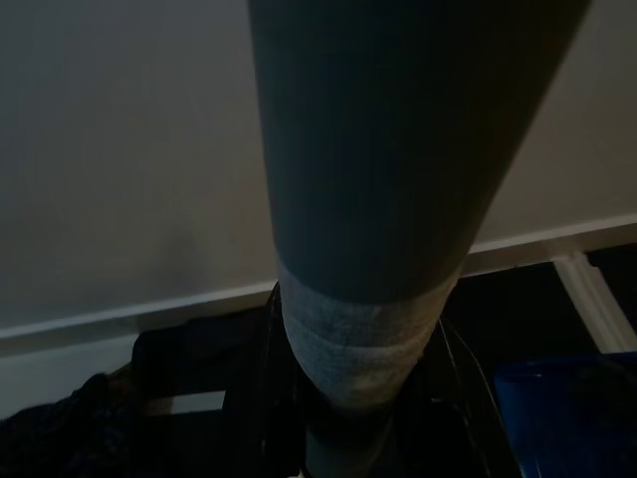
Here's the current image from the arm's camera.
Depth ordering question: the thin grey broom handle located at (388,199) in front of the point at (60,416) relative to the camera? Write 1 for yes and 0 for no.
1

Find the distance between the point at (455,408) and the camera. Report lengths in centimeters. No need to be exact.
6 centimeters

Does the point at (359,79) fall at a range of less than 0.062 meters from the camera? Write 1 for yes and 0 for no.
1

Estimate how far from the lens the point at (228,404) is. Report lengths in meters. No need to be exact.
0.06 meters

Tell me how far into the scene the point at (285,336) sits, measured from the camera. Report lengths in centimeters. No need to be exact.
7 centimeters

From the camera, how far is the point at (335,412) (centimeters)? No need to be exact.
7 centimeters

